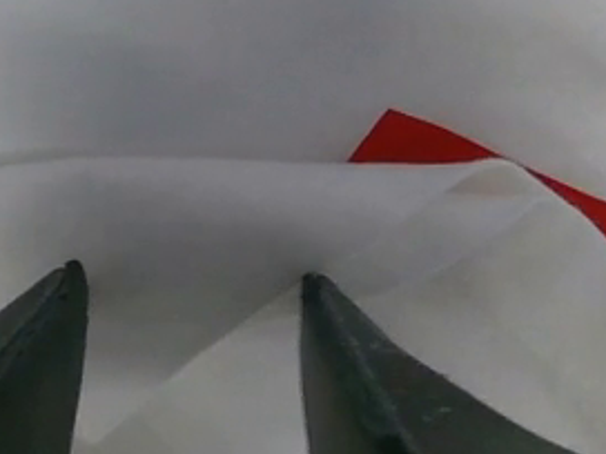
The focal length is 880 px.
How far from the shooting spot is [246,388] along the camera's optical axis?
0.586ft

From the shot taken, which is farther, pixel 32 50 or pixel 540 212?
pixel 540 212

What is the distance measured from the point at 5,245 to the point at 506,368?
0.10m

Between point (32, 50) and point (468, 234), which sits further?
point (468, 234)

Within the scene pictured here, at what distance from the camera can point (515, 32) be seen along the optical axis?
0.15 meters

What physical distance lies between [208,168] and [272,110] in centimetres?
1.5

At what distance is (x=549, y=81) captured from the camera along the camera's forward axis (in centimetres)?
16.2

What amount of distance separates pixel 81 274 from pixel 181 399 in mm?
46

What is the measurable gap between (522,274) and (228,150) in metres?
0.06

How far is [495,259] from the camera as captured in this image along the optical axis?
16.6cm

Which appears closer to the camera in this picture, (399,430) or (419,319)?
(399,430)

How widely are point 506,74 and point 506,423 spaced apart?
86mm

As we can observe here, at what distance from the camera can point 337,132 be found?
0.16m

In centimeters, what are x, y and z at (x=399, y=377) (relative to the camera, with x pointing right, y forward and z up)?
(1.1, 9.9, -1.7)

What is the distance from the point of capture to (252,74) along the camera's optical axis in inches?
5.86

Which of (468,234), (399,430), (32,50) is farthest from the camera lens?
(468,234)

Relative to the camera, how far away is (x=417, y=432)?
84mm

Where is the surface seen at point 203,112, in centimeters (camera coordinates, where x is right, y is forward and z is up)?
(-1.7, 15.0, 2.0)

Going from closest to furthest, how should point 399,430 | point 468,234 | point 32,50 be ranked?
1. point 399,430
2. point 32,50
3. point 468,234

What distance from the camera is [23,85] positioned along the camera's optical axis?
0.463ft

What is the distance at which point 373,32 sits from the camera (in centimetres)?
14.9

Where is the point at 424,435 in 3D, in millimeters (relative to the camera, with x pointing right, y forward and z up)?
(11, 83, -19)

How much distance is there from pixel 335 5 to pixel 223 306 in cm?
5.8
